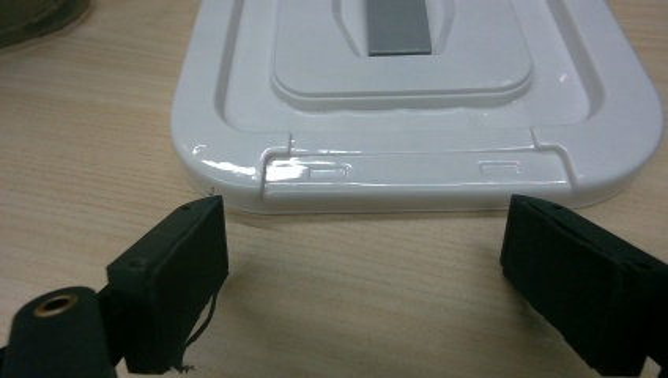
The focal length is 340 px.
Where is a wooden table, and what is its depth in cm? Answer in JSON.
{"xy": [85, 150], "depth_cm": 13.3}
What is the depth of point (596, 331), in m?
0.062
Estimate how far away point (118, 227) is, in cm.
11.6
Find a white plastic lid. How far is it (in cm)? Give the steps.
Location: (410, 167)
Opposite edges: (172, 107), (660, 107)
Size in pixels = 660 - 172 = 488 px
Real size ≈ 16.5 cm
Distance = focal length * real size / size in pixels = 340 * 16.5 / 488 = 11.5 cm
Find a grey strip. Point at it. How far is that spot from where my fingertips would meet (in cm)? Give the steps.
Where the fingertips would meet: pixel (360, 215), depth ≈ 11.2 cm
Grey strip: pixel (402, 25), depth ≈ 13.8 cm
Forward = object depth - fingertip depth = 13.8 - 11.2 = 2.6 cm
Right of the fingertips ≈ 1.9 cm
Down from the fingertips ≈ -7.5 cm
Straight-line distance = sqrt(forward^2 + right^2 + down^2) = sqrt(2.6^2 + 1.9^2 + (-7.5)^2) = 8.2 cm
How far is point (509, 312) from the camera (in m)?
0.095
